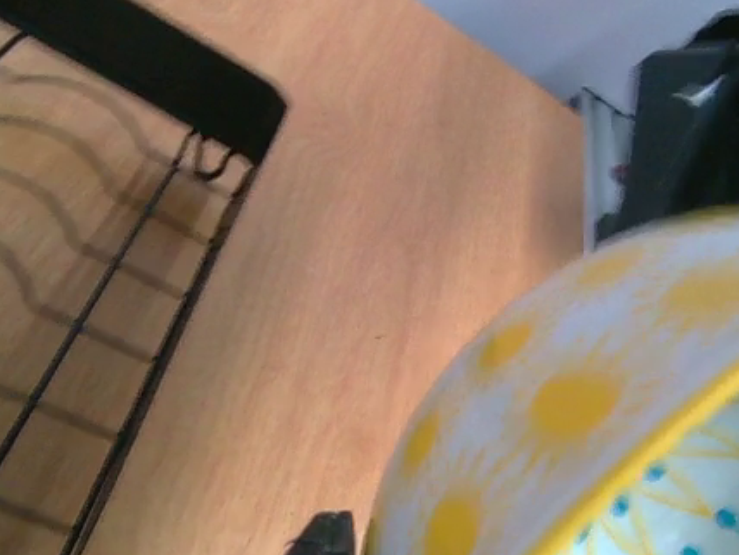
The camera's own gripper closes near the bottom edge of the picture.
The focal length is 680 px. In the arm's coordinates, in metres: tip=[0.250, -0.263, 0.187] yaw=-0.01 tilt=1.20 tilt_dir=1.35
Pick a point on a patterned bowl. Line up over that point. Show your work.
Patterned bowl: at (603, 422)
Where the gripper would land: (392, 549)
Offset right in the picture ≈ -0.007 m (as if seen from straight overhead; perspective puts the point's pixel right of the landing spot)
Offset up in the picture ≈ -0.006 m (as if seen from straight overhead; perspective puts the point's pixel above the landing spot)
Picture right, in the arm's axes = (cos(yaw), sin(yaw)) = (cos(-0.01), sin(-0.01)) = (1.000, -0.010)
Picture up, in the arm's axes = (-sin(yaw), cos(yaw)) = (0.010, 1.000)
Move = offset right · picture right + offset up · picture up = -0.007 · (1.000, -0.010) + (-0.006) · (0.010, 1.000) = (-0.007, -0.006) m
Target = tip + move = (0.250, -0.263) + (-0.007, -0.006) = (0.243, -0.269) m
Distance to move = √((-0.007)² + (-0.006)²) = 0.009 m
Lined up to begin with (within 0.02 m)? 0.009 < 0.02, so yes
